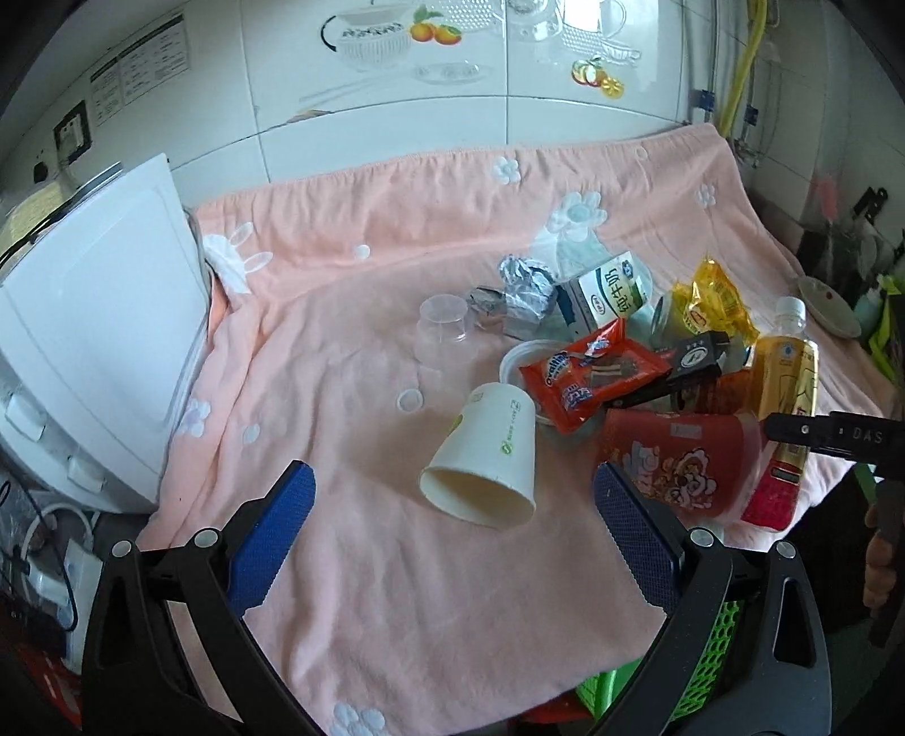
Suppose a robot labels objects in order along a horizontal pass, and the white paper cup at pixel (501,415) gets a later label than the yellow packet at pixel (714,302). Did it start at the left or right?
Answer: right
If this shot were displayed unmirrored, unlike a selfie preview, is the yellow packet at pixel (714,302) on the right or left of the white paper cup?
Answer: right
